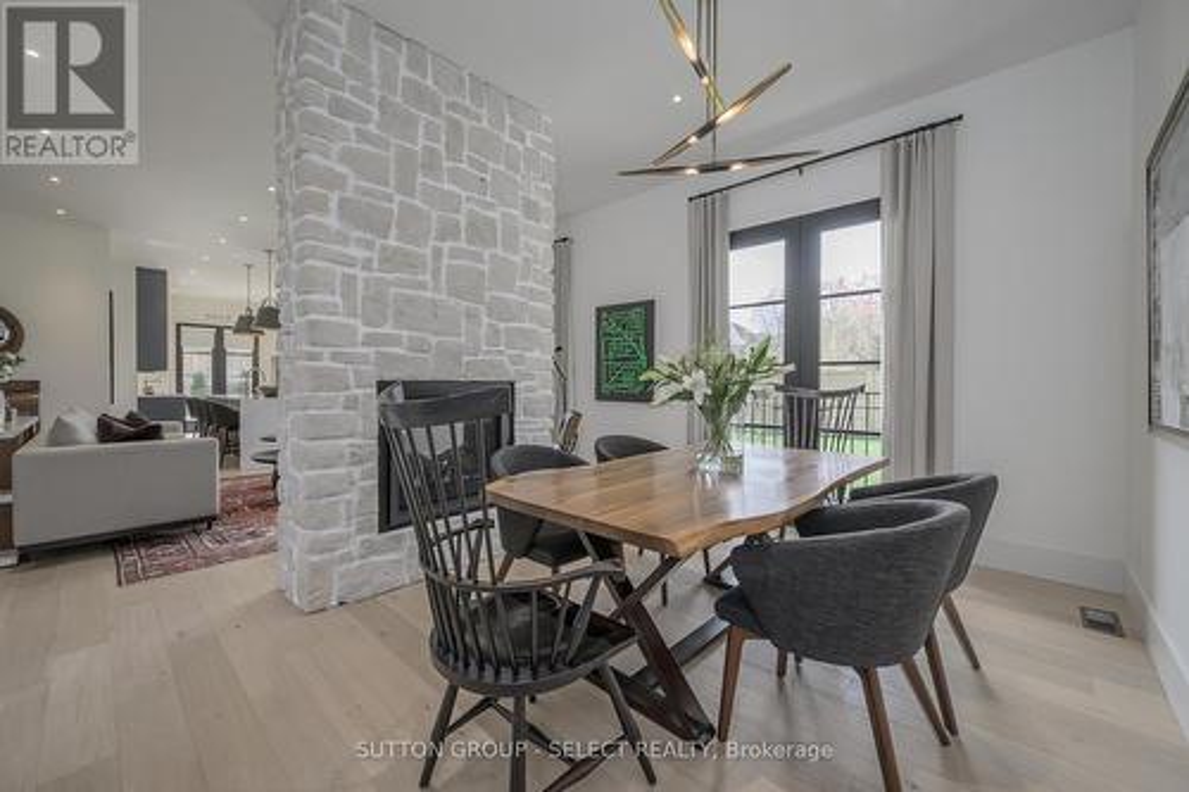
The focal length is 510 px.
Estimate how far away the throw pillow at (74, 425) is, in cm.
352.6
